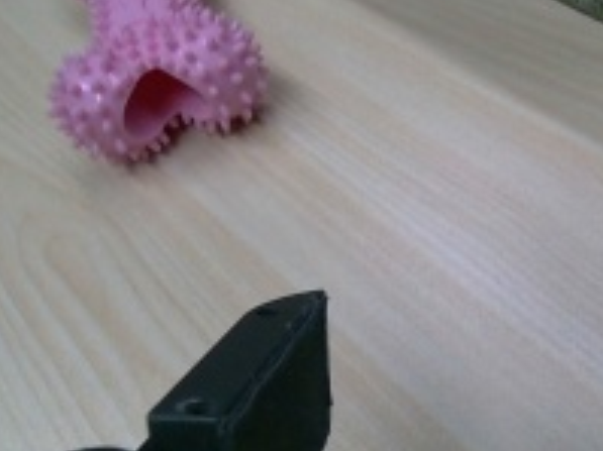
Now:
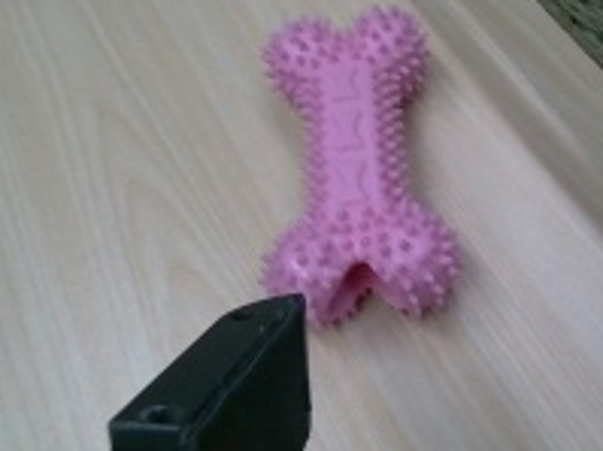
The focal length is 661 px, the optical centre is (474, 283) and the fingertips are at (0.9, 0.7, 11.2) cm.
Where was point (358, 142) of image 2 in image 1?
out of view
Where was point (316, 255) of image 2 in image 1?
[99, 63]
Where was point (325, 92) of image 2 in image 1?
out of view
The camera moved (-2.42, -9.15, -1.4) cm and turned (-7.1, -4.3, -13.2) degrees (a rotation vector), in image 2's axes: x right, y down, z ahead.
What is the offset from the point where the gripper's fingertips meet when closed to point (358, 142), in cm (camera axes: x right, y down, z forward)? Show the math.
Match in image 1: out of view, so can't triangulate
Estimated depth ~ 20.4 cm
Right of the camera = (x - centre x) * depth / focal length = (358 - 474) * 20.4 / 661 = -3.6 cm
Down from the camera = (y - centre y) * depth / focal length = (142 - 283) * 20.4 / 661 = -4.4 cm
From the fingertips = (right, down, depth) - fingertips = (-3.6, -4.4, 20.4) - (0.9, 0.7, 11.2) = (-4.5, -5.1, 9.2) cm
Between the fingers? no
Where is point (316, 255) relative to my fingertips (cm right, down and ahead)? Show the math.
Match in image 1: (99, 63)
Lens distortion: small
Corrected for the turn = (99, 63) rotated by (7.1, 4.3, 13.2) degrees = (212, -99)
Disparity in y = -99 - 255 = -354 px
Pixels from centre = -99 - 283 = -382 px
Depth = (focal length * move down - pixels from centre * move ahead) / disparity = (661 * (-9.15) - (-382) * (-1.4)) / (-354) = (-6048.15 - 534.8) / (-354) = -6582.95 / (-354) = 18.6 cm
Right of the camera = (x - centre x) * depth / focal length = (316 - 474) * 18.6 / 661 = -4.4 cm
Down from the camera = (y - centre y) * depth / focal length = (255 - 283) * 18.6 / 661 = -0.8 cm
From the fingertips = (right, down, depth) - fingertips = (-4.4, -0.8, 18.6) - (0.9, 0.7, 11.2) = (-5.3, -1.5, 7.4) cm
Between the fingers? no
